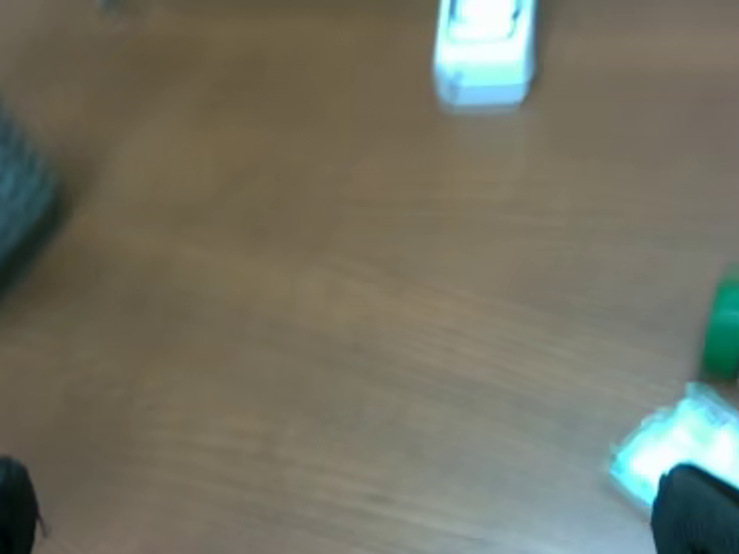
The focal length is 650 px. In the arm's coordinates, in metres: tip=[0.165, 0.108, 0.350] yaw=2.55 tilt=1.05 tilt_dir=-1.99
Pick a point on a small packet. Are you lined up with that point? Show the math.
Small packet: at (702, 435)
Going straight down, the gripper lands: below the picture
Error right in the picture: about 0.122 m
Error up in the picture: about 0.109 m
Picture right, in the arm's axes = (cos(yaw), sin(yaw)) = (cos(2.55), sin(2.55)) = (-0.830, 0.558)
Picture up, in the arm's axes = (-sin(yaw), cos(yaw)) = (-0.558, -0.830)
Move = error right * picture right + error up * picture up = 0.122 * (-0.830, 0.558) + 0.109 * (-0.558, -0.830) = (-0.162, -0.022) m
Goal = tip + move = (0.165, 0.108) + (-0.162, -0.022) = (0.003, 0.086) m
Length of the move = sqrt((-0.162)^2 + (-0.022)^2) = 0.163 m
Lined up (within 0.02 m)? 0.163 >= 0.02, so no
